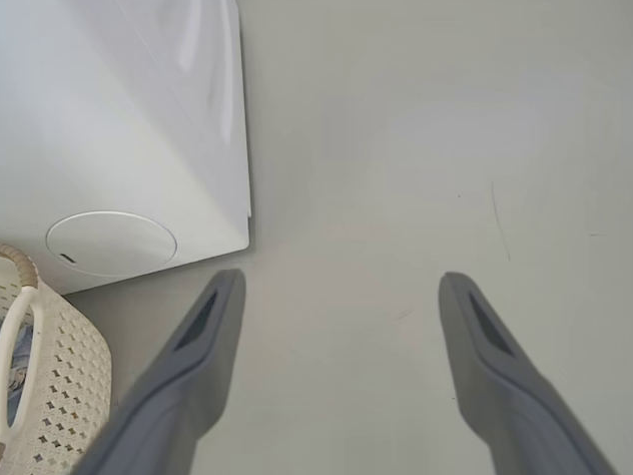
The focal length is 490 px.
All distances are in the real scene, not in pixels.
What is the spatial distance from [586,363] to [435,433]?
0.119 m

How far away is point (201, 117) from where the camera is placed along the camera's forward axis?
41.4 cm

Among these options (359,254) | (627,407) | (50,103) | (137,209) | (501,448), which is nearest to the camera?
(501,448)

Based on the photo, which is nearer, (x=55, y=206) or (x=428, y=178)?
(x=55, y=206)

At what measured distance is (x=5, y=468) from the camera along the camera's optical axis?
310mm

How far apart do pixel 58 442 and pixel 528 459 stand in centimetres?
38.2

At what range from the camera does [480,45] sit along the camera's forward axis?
0.542 metres

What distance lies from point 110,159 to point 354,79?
0.319 m

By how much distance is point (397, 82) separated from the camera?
0.546 m

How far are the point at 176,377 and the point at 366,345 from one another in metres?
0.342

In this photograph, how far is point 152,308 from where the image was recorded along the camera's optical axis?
478 millimetres

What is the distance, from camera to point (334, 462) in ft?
1.208

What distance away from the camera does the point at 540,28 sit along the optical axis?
1.747ft

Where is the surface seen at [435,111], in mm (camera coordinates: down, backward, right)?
(-131, -510, 124)

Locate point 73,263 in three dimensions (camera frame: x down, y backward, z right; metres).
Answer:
(0.022, -0.443, -0.213)

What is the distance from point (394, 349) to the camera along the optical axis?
0.398 m

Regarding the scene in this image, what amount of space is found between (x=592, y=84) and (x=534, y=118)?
0.070m

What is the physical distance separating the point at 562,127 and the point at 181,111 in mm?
346

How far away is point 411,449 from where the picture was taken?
1.181 feet

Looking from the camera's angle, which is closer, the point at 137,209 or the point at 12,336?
the point at 12,336

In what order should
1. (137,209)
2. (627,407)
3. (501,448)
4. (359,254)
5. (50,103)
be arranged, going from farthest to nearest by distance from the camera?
(359,254), (137,209), (627,407), (50,103), (501,448)

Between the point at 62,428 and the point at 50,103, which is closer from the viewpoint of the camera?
the point at 50,103

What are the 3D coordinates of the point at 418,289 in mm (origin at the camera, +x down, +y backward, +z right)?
(43, -418, 85)
